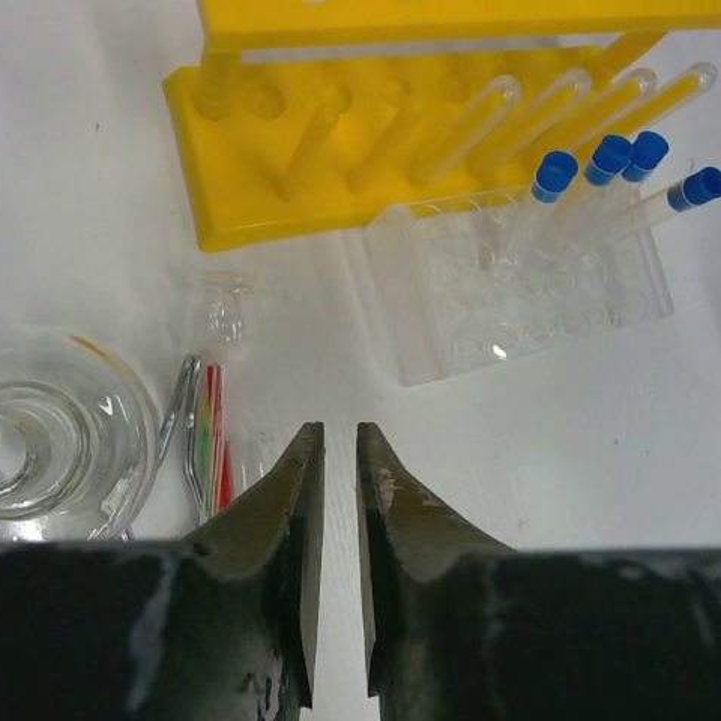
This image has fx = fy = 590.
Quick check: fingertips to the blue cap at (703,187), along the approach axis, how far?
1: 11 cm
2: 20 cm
1
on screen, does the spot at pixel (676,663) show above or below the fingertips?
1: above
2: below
2
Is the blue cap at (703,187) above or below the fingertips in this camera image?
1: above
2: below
1
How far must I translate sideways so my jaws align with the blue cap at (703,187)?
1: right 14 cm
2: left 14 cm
1
